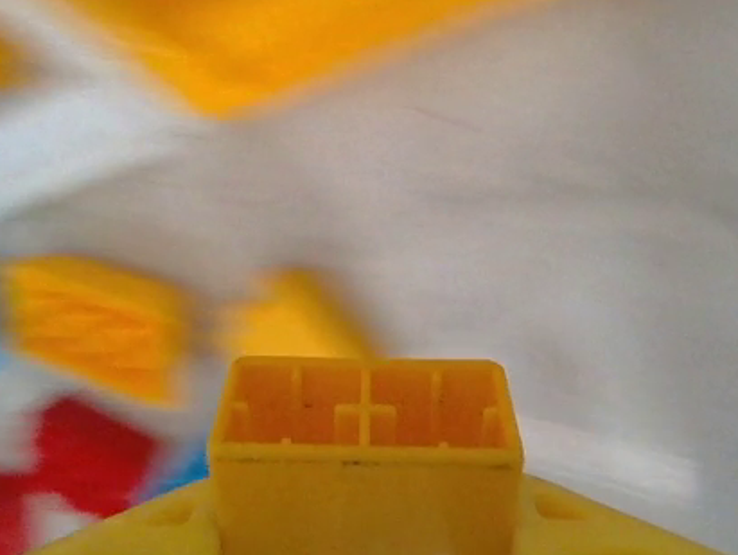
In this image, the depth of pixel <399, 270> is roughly 19 centimeters.
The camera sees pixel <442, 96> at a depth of 17 centimeters.
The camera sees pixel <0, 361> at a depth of 27 centimeters.
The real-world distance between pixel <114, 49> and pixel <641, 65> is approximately 11 centimeters.
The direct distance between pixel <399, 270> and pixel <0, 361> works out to 17 centimeters.
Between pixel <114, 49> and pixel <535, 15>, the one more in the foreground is pixel <114, 49>.
